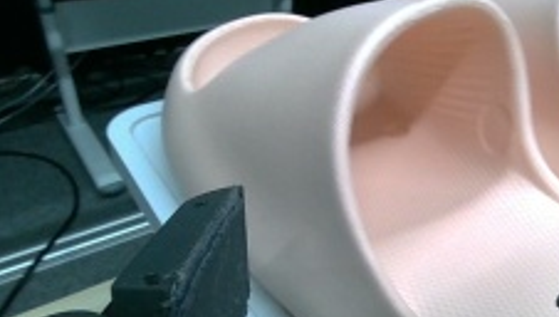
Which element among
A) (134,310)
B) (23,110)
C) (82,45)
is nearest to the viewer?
(134,310)

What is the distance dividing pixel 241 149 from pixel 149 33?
1.735 meters

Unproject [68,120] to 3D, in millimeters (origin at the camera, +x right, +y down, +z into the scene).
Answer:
(-646, -115, 1789)

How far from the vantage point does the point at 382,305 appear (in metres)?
0.123

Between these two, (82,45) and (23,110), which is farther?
(23,110)

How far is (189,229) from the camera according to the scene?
0.281 feet

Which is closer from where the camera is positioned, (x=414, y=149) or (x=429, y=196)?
(x=429, y=196)

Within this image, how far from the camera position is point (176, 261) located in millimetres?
76

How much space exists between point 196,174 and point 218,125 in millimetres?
20

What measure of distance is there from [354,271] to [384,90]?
112 mm

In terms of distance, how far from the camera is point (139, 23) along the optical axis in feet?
5.824

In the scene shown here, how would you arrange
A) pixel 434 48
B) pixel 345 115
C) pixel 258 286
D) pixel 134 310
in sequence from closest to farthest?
pixel 134 310 → pixel 345 115 → pixel 258 286 → pixel 434 48

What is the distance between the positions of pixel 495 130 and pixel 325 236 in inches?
3.09

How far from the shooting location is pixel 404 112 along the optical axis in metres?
0.216

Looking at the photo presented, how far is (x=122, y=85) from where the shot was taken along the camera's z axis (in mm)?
2073

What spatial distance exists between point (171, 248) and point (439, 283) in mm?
77

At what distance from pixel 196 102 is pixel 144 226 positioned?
4.357 feet

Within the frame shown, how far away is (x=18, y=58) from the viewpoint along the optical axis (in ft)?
6.727

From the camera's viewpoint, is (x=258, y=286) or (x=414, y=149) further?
(x=414, y=149)

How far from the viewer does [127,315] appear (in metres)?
0.071

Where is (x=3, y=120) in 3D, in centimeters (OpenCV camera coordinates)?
(-85.5, -11.6, 183.9)

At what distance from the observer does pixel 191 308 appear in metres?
0.074

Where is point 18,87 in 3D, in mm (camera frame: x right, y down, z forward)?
(-893, -240, 2031)
